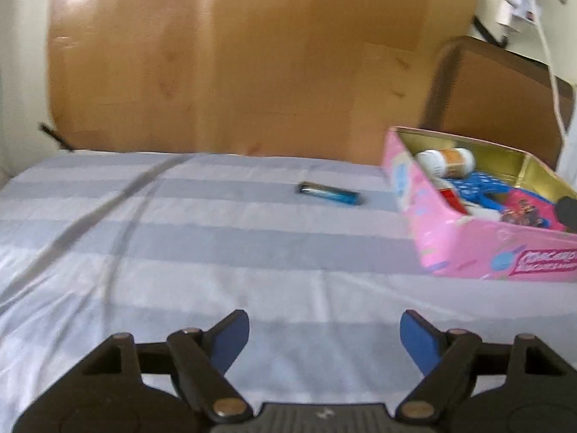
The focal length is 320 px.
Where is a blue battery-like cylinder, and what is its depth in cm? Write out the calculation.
Location: (330, 194)
Opposite edges: (297, 186), (360, 200)
Size in pixels = √((360 − 297)² + (200 − 186)²) = 65 px
Actual size ≈ 8.0 cm
Depth = focal length × actual size / size in pixels = 320 × 8.0 / 65 = 39.4 cm
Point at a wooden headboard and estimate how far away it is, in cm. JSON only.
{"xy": [246, 61], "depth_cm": 39.5}
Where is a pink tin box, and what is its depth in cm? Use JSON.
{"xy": [497, 248], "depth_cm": 26.3}
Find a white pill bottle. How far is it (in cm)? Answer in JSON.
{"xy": [448, 161], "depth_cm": 43.9}
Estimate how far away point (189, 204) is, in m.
0.340
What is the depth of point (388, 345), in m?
0.217
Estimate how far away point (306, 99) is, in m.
0.447
